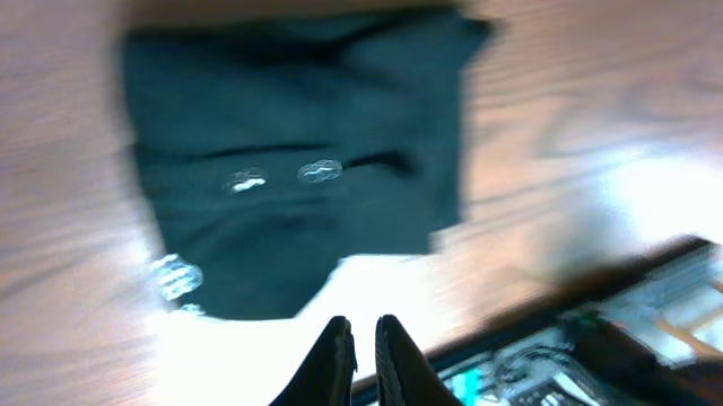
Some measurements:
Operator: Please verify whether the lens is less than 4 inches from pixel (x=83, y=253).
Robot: no
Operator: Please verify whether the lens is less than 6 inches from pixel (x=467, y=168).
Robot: no
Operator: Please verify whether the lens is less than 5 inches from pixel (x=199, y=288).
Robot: no
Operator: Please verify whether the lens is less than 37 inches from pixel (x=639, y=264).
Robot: yes
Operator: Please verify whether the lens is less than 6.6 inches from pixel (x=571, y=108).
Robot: no
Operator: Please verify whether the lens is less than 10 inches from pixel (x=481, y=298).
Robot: no
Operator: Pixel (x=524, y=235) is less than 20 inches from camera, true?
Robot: yes
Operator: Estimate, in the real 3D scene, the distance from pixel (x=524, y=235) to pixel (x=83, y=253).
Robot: approximately 13.6 inches
